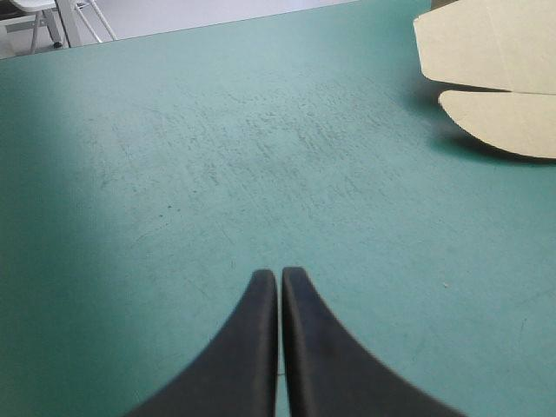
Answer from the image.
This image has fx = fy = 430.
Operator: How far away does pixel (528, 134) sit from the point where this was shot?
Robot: 18.7 inches.
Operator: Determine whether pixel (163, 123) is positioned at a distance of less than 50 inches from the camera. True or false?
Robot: True.
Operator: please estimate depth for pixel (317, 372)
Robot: 2.7 inches.
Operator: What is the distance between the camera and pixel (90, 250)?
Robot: 14.4 inches.
